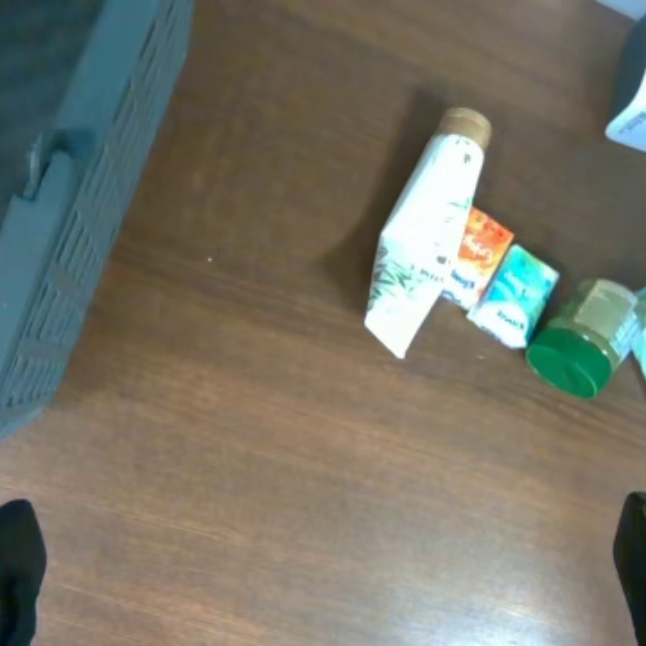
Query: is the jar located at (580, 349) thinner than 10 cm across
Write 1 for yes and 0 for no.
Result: 1
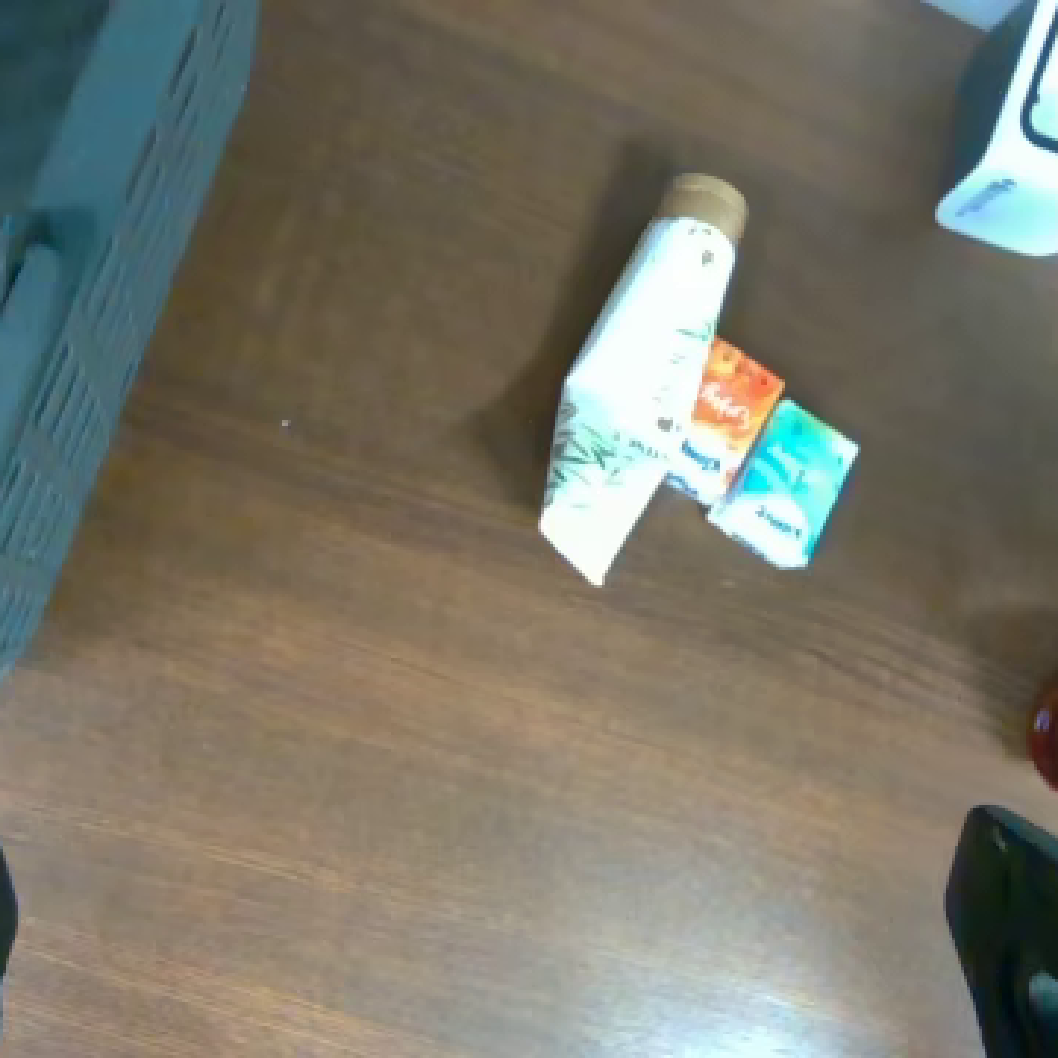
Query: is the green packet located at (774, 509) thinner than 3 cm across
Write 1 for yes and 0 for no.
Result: 0
